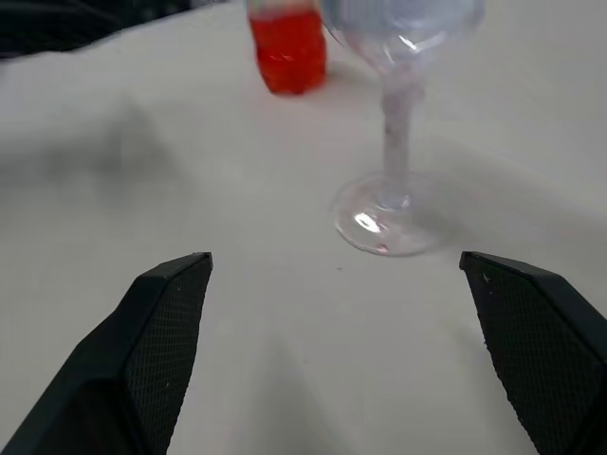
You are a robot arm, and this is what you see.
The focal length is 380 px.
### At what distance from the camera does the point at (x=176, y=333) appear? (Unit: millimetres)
76 millimetres

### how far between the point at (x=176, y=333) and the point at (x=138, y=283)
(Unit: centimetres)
1.3 centimetres

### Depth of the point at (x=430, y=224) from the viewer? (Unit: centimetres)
19.8 centimetres

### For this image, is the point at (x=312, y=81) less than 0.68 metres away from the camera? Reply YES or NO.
YES

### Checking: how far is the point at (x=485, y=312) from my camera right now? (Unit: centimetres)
9.1 centimetres

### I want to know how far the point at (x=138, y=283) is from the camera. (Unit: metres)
0.074 metres

